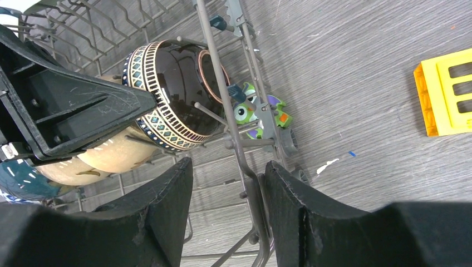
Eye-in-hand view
1. Is the beige bowl located at x=69, y=172 right of the gripper or left of it? Reply in plain English.
I'd say left.
2. How far is the yellow block located at x=446, y=122 laterally from where the fingertips are? Reply in plain English.
From here, 6.8in right.
3. Depth reading at the yellow block located at x=446, y=122? Reply in plain English.
The yellow block located at x=446, y=122 sits about 7.4in away.
4. Depth estimate for the beige bowl located at x=69, y=172, please. Reply in plain English.
Maybe 11.5in.
